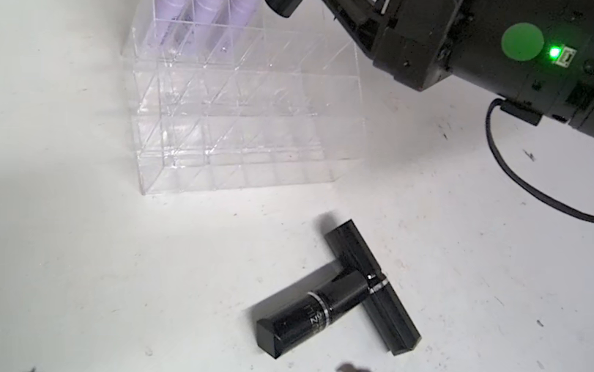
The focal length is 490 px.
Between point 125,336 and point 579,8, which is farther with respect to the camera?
point 125,336

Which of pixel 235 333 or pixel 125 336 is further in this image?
pixel 235 333

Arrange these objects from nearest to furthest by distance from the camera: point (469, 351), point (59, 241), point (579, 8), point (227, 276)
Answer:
1. point (579, 8)
2. point (59, 241)
3. point (227, 276)
4. point (469, 351)

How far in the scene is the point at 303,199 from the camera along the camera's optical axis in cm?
34.7

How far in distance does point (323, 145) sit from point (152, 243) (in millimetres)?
153

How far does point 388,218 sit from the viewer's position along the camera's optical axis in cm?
38.3

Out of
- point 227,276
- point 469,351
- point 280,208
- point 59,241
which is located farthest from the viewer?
point 469,351

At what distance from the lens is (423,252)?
0.39m

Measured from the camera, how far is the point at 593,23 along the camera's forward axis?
8.53 inches

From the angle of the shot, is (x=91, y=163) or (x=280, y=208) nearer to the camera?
(x=91, y=163)

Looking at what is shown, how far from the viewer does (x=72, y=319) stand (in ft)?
0.77

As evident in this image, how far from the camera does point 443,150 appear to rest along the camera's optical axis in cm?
45.3

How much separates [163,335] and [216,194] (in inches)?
3.38

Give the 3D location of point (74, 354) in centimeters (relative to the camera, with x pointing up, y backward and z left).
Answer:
(-7.5, -23.1, 10.7)

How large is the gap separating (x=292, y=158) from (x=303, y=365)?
0.12 m

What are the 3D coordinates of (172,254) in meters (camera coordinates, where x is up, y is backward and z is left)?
(-0.036, -0.278, 0.072)

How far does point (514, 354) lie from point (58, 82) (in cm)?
35.5

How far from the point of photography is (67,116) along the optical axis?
10.62 inches

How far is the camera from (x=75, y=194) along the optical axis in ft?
0.84

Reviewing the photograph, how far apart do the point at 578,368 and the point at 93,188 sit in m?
0.37

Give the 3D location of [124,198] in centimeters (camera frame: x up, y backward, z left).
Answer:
(-0.7, -27.2, 10.0)

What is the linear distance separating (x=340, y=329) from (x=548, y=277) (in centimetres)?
21.7

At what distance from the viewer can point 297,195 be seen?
1.130 feet
